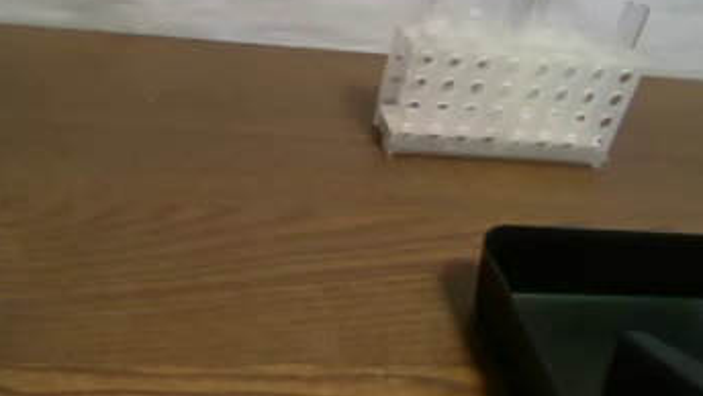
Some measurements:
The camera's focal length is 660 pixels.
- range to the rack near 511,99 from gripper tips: 0.433 meters
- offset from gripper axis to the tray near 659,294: Right: 0.217 meters and down: 0.184 meters
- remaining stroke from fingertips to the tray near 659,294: 0.237 meters
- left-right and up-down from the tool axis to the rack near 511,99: Right: 0.163 meters and down: 0.123 meters
